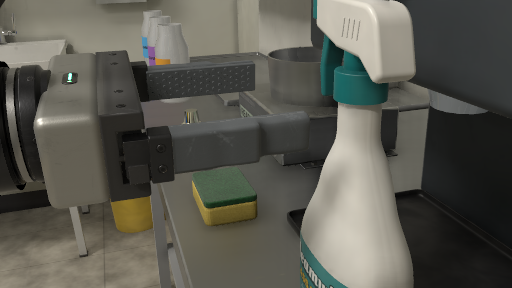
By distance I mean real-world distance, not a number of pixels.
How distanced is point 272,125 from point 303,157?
0.491 meters

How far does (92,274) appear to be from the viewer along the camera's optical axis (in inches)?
77.57

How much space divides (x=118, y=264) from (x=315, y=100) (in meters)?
1.550

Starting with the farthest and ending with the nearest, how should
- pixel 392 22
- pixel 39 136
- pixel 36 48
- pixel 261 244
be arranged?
1. pixel 36 48
2. pixel 261 244
3. pixel 392 22
4. pixel 39 136

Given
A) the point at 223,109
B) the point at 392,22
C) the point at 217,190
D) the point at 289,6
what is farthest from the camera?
the point at 289,6

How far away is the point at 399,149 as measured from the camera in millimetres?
787

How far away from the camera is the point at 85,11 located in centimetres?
229.8

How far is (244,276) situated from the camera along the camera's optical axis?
47.5cm

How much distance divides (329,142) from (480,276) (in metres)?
0.321

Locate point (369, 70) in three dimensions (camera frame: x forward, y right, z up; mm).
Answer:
(262, 62, 40)

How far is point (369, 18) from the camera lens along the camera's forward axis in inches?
10.04

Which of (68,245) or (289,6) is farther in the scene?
(68,245)

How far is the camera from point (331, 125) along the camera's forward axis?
2.388 feet

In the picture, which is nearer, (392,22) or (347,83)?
(392,22)

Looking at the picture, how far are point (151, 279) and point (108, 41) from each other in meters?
1.178

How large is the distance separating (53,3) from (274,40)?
1313 millimetres

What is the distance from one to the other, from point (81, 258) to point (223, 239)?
5.721 feet

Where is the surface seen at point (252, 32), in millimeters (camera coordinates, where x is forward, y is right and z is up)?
(2299, -17, 532)

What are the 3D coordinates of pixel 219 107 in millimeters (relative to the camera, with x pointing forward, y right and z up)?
(1048, -79, 79)

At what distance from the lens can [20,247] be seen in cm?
217.7

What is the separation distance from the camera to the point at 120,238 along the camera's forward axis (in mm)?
2229

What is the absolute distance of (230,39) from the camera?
8.360 ft

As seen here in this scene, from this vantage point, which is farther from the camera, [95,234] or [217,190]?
[95,234]
